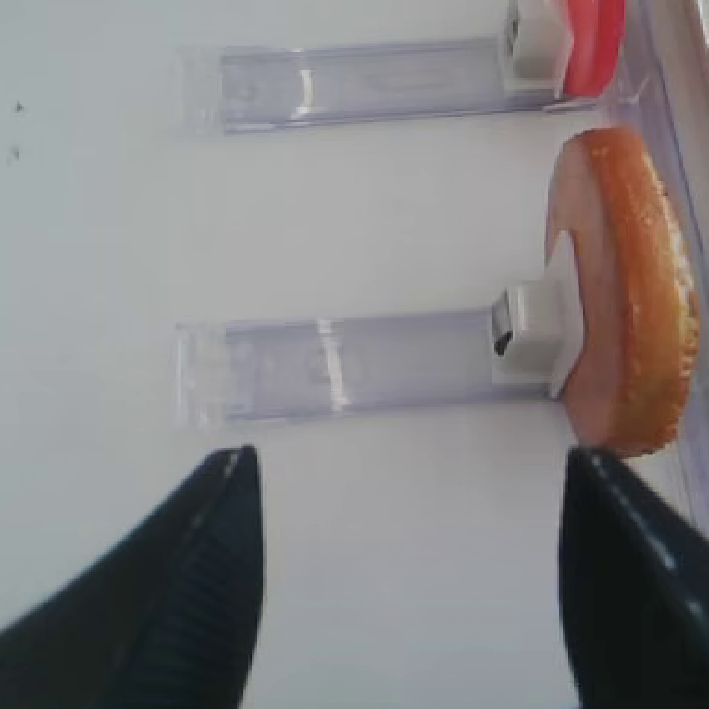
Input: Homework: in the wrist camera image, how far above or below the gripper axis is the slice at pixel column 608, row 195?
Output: 5 millimetres up
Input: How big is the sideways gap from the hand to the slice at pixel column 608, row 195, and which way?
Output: 51 millimetres right
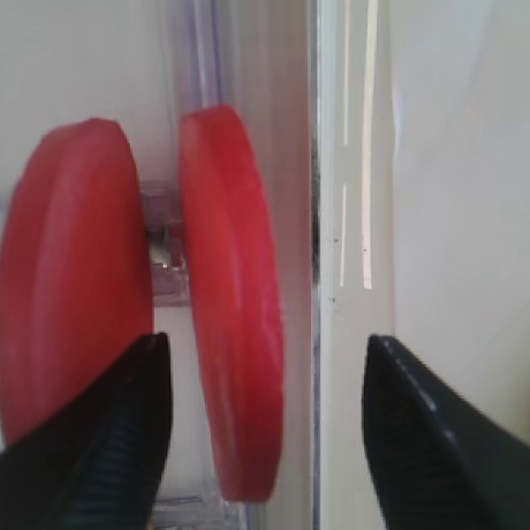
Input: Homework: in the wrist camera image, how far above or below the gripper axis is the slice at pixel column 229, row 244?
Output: 35 millimetres up
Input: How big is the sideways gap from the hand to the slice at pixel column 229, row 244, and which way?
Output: 6 millimetres left
